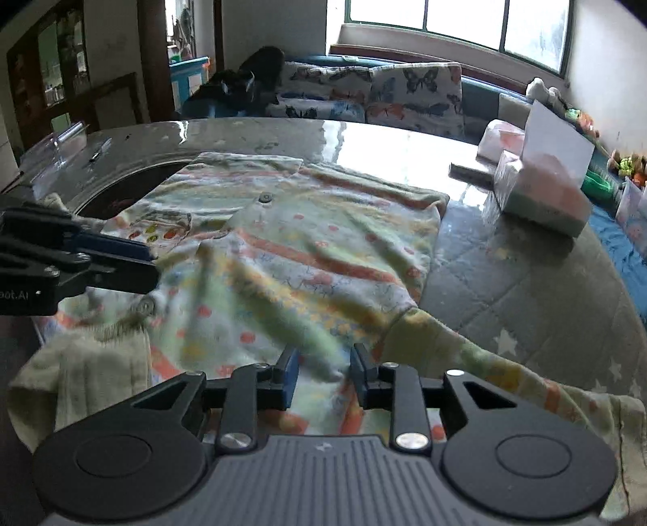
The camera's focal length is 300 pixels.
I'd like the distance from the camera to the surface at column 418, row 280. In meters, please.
0.211 m
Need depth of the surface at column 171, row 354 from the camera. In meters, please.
0.159 m
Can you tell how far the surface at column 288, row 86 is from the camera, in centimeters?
160.5 cm
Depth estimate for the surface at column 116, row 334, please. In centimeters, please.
16.7 cm
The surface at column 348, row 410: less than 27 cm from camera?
Yes
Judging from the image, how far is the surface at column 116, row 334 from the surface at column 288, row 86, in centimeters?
191.2 cm
